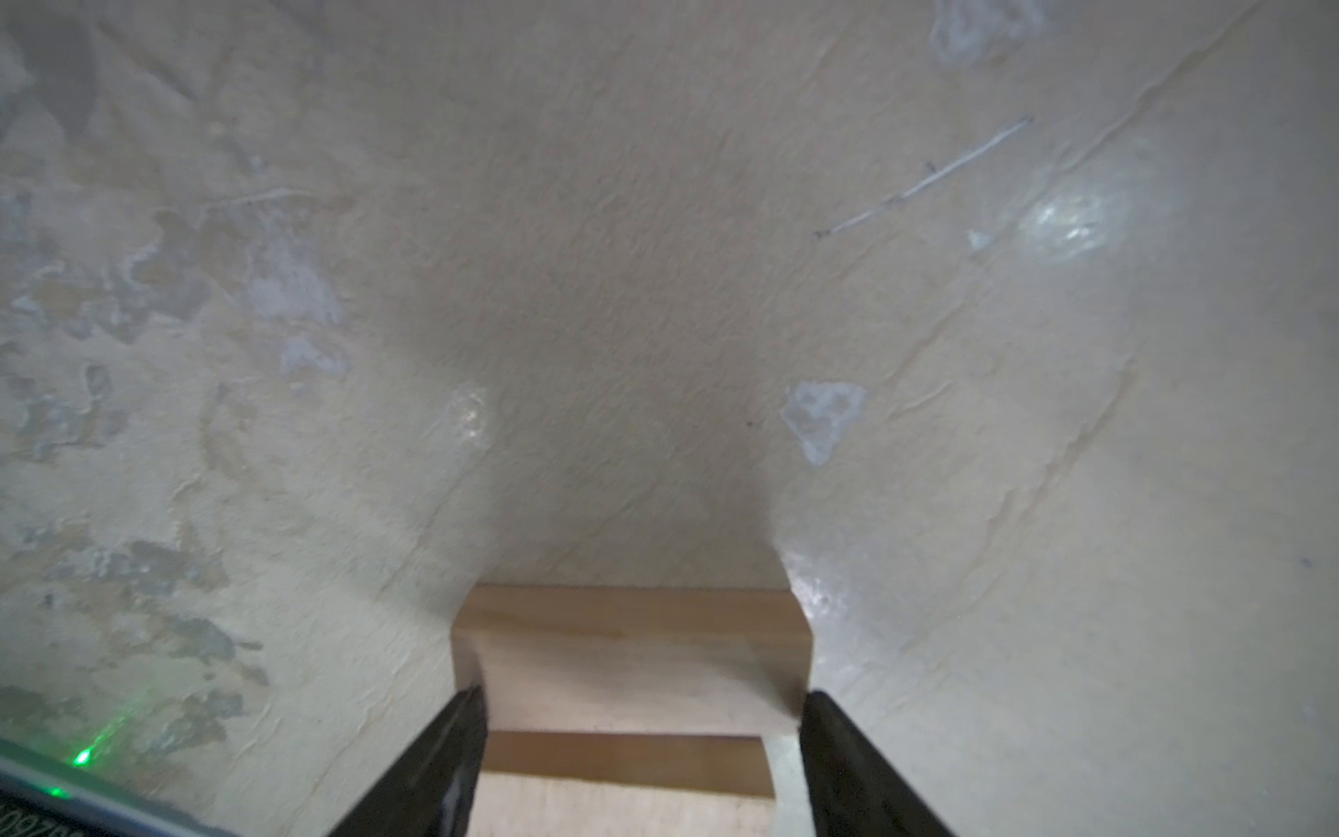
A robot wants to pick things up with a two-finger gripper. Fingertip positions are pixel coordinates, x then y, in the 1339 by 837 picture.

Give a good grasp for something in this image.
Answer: [[439, 610], [812, 674]]

